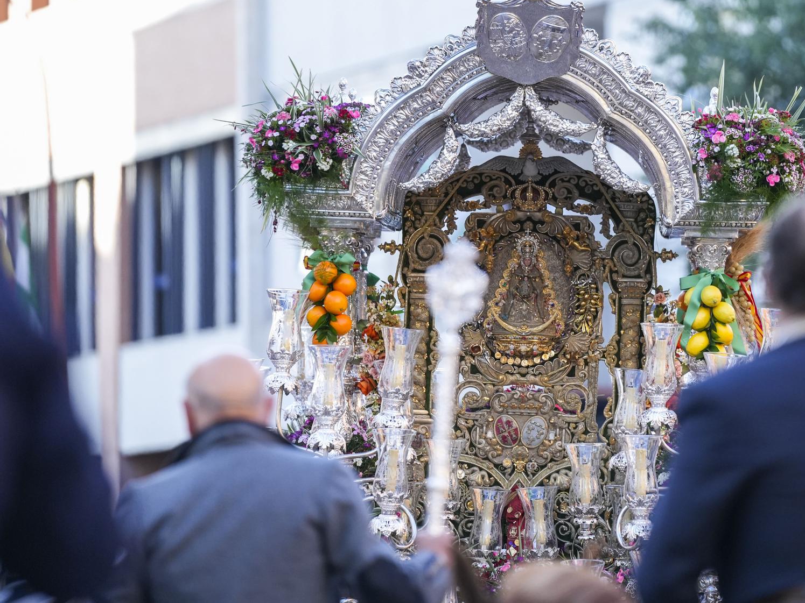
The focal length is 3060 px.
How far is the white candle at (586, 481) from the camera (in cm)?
1467.2
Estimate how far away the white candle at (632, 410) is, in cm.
1450.0
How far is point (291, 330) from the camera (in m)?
14.57
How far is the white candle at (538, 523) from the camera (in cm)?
1486.7
